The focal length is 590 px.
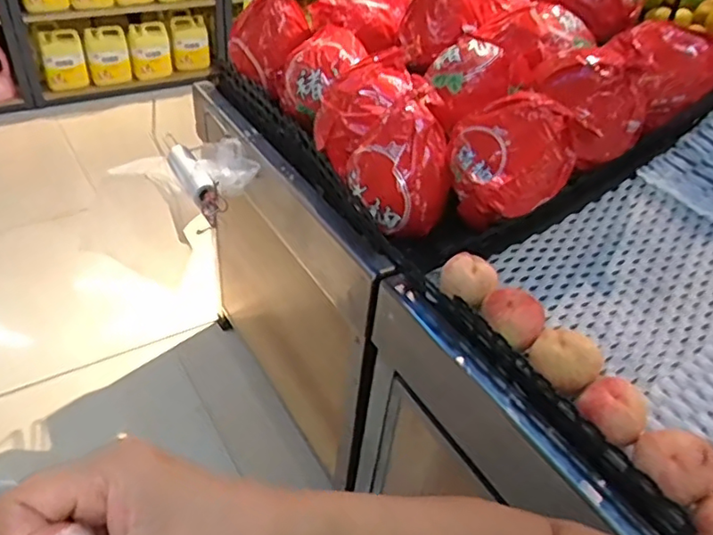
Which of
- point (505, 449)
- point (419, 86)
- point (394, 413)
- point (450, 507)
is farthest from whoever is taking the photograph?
point (394, 413)

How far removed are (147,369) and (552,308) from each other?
4.660 ft

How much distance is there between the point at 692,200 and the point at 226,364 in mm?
1392

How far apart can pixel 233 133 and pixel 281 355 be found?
591mm

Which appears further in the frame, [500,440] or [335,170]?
[335,170]

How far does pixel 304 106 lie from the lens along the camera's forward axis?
1.237 m

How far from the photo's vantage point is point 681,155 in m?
1.118

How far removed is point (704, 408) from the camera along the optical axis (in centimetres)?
75.8

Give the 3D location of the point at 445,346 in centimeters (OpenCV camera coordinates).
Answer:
(13.0, 11.6, 86.9)

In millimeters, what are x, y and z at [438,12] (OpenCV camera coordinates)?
(182, -571, 1325)

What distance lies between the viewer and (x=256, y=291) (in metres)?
1.588

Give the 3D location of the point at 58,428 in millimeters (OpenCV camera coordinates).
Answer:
(-854, 461, 1697)

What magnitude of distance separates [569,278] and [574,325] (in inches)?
3.77

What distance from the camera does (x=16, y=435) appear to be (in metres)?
1.626

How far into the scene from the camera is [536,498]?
76.6cm

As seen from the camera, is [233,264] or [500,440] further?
[233,264]

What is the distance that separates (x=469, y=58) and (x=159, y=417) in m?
1.367

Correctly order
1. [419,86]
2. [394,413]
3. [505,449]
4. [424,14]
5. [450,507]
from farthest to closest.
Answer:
[424,14] → [394,413] → [419,86] → [505,449] → [450,507]

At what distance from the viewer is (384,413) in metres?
1.143

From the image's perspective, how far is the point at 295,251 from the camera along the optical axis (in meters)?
1.243

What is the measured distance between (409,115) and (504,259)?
0.920ft

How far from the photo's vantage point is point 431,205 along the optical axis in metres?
0.964

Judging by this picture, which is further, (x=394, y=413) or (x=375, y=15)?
(x=375, y=15)
